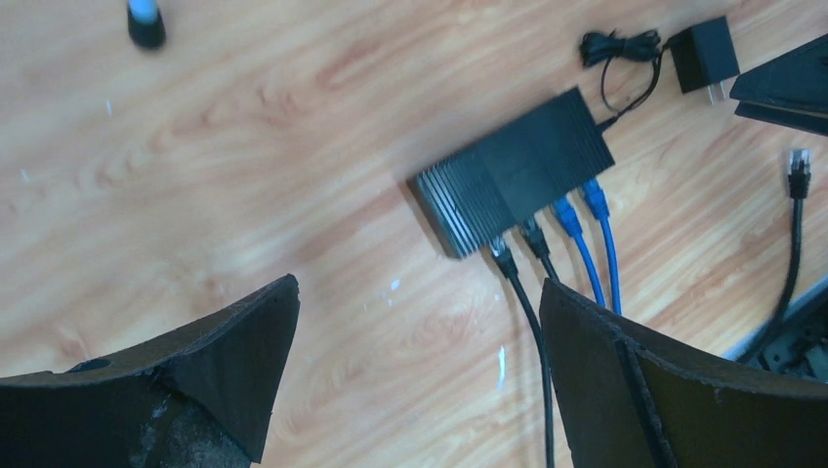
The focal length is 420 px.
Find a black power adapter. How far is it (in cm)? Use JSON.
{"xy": [501, 179], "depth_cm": 29.2}
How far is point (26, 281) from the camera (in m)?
0.261
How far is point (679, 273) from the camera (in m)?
0.356
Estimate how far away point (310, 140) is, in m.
0.292
